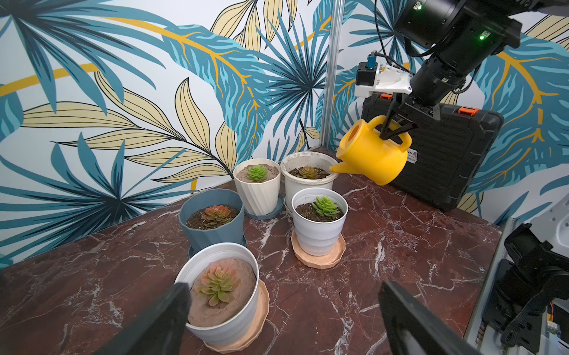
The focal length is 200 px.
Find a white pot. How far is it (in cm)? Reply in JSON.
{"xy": [317, 234], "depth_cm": 43.1}
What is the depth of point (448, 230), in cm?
56.6
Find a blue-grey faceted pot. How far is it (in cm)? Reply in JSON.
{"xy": [216, 196], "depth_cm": 49.9}
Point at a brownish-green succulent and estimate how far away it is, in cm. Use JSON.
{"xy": [220, 280], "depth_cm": 31.1}
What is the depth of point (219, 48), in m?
0.60
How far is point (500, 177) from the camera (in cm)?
59.8
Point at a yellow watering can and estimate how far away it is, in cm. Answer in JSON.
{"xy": [372, 157], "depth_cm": 41.9}
